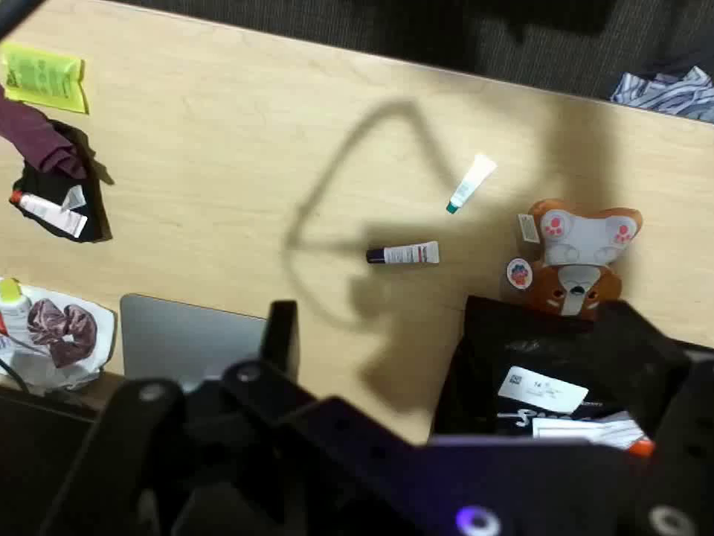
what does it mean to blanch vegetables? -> boil them briefly, then cool in ice water
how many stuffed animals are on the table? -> there's one stuffed animal on the table.
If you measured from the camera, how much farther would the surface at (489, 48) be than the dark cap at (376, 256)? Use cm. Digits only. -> 61.7
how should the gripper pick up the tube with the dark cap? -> grip it gently across the middle so it doesn't get squeezed too hard.
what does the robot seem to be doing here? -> probably picking up or sorting small items on a table
